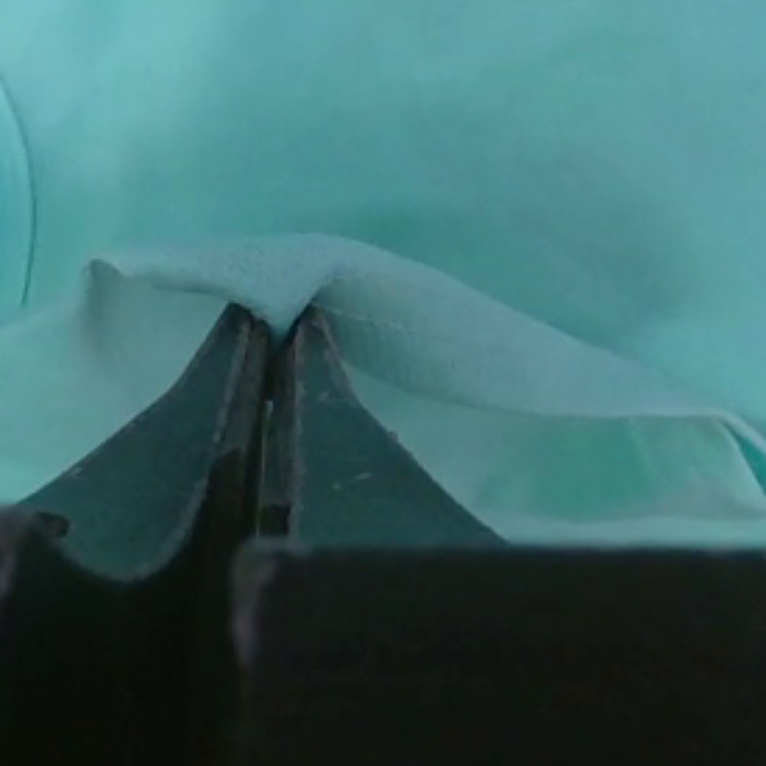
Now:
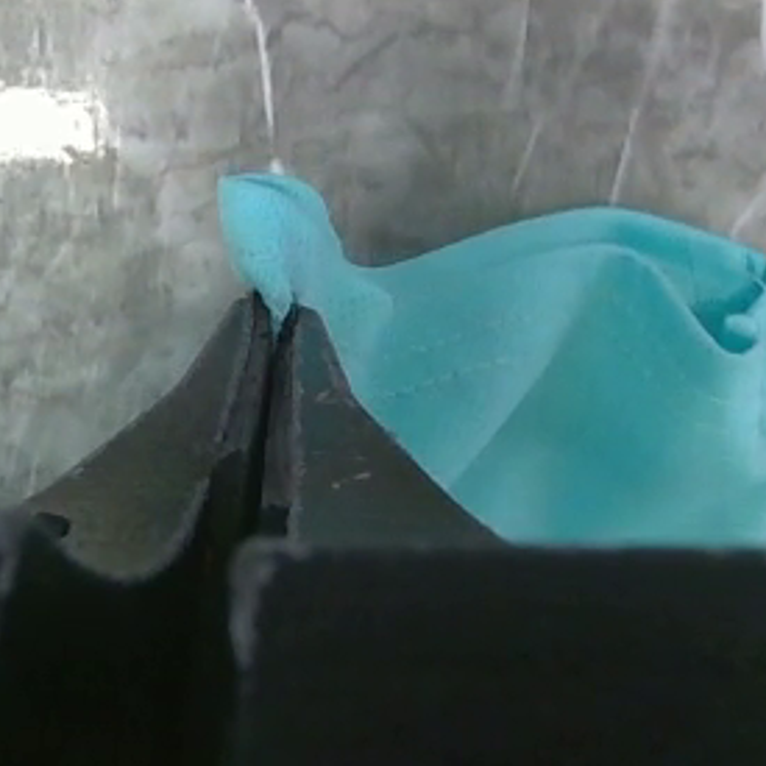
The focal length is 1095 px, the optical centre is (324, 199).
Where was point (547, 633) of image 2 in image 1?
on the gripper
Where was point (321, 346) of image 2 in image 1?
on the gripper
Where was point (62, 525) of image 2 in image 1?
on the gripper
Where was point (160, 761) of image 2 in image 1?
on the gripper
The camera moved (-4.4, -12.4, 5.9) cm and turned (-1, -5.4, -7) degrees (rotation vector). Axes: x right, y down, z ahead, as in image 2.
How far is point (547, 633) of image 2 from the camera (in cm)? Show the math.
Match in image 1: it moves with the camera, so can't triangulate
Depth ≈ 3.2 cm
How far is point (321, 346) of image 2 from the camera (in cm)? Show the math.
Match in image 1: it moves with the camera, so can't triangulate
Depth ≈ 12.5 cm
